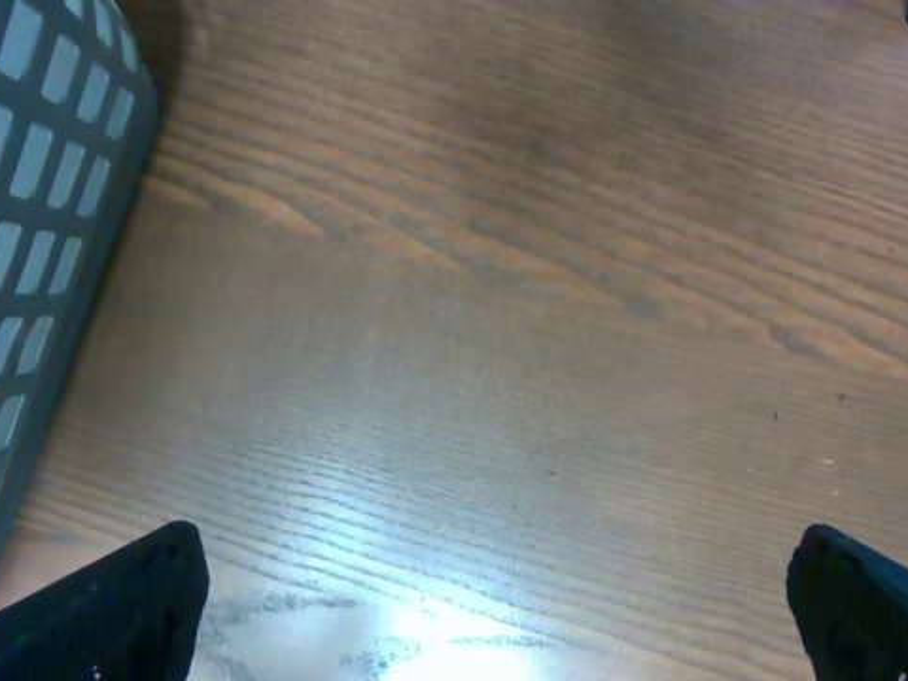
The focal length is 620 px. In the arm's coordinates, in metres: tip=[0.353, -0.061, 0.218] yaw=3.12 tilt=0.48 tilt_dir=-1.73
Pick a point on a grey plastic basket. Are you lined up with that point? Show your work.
Grey plastic basket: at (21, 110)
Going straight down, the gripper lands at: (461, 412)
Error right in the image ≈ -0.150 m
Error up in the image ≈ 0.112 m
Image right, in the arm's axes = (cos(yaw), sin(yaw)) = (cos(3.12), sin(3.12)) = (-1.000, 0.022)
Image up, in the arm's axes = (-sin(yaw), cos(yaw)) = (-0.022, -1.000)
Move = error right · image right + error up · image up = -0.150 · (-1.000, 0.022) + 0.112 · (-0.022, -1.000) = (0.148, -0.115) m
Goal = tip + move = (0.353, -0.061) + (0.148, -0.115) = (0.501, -0.176) m
Distance to move = √(0.148² + (-0.115)²) = 0.187 m
Lined up (within 0.02 m)? 0.187 ≥ 0.02, so no
